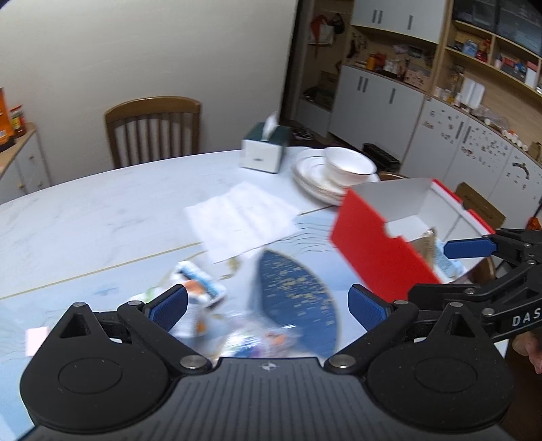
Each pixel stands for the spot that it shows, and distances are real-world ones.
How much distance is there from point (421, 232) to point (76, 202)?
757 mm

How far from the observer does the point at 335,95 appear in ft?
7.92

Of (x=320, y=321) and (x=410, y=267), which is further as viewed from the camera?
(x=320, y=321)

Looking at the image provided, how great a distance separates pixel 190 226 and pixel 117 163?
3.036 feet

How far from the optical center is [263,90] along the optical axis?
4.069 feet

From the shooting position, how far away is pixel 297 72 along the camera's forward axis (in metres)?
2.75

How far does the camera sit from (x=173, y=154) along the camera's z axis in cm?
117.0

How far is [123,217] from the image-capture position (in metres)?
0.41

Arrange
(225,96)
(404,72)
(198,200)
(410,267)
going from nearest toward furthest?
(410,267) < (198,200) < (225,96) < (404,72)

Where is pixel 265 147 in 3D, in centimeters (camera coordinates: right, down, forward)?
(-0.7, -17.7, 55.0)

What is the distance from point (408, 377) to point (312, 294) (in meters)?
0.31

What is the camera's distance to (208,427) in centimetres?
3.8

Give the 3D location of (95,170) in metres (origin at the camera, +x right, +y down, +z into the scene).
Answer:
(-0.864, -0.280, 1.031)

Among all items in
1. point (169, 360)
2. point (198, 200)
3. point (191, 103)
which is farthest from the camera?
point (191, 103)

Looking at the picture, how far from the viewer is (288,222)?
1.517 ft

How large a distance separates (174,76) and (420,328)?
1.25 metres

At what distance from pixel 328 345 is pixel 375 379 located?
27.1 cm

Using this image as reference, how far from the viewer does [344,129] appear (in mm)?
2477

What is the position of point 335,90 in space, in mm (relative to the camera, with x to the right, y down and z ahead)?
(729, -1473, 2414)

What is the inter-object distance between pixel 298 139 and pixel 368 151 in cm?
94.6

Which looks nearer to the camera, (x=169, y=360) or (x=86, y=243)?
(x=169, y=360)

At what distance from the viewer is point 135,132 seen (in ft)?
3.36

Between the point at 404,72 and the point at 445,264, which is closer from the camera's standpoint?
the point at 445,264
